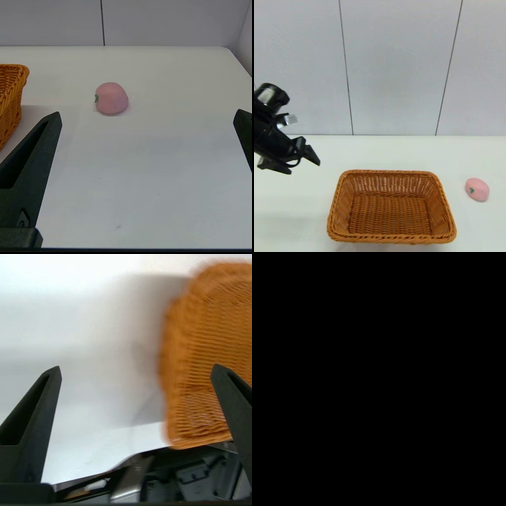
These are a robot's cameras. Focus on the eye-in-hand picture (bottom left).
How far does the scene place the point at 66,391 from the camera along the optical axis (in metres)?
0.281

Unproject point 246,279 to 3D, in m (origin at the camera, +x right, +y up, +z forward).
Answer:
(0.108, 0.090, 0.204)

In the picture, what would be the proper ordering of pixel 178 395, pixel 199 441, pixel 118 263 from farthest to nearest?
1. pixel 199 441
2. pixel 118 263
3. pixel 178 395

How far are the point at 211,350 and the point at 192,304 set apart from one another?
14.6cm

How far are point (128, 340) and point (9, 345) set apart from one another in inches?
5.36

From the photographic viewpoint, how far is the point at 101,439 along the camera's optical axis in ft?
1.074

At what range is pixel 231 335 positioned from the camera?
32.3 cm

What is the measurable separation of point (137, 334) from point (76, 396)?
0.109 metres

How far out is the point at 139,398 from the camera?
32.4 cm

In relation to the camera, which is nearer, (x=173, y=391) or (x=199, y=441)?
(x=173, y=391)

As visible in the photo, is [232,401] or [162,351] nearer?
[232,401]

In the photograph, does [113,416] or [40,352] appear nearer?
[40,352]

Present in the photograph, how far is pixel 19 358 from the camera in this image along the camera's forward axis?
24.8cm

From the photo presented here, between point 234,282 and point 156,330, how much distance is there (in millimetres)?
109

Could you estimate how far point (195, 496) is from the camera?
47.6 cm

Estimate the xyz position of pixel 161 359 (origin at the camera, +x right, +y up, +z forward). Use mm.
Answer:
(48, 28, 304)

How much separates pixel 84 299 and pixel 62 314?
0.094ft

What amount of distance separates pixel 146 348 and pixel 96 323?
7.5cm

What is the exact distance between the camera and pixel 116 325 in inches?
10.72

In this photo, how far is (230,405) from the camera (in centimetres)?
11.0

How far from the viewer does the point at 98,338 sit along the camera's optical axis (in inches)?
10.64

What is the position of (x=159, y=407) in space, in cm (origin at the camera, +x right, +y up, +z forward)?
(4.9, -4.1, 34.3)

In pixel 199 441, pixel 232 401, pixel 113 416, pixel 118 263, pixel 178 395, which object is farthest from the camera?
pixel 113 416
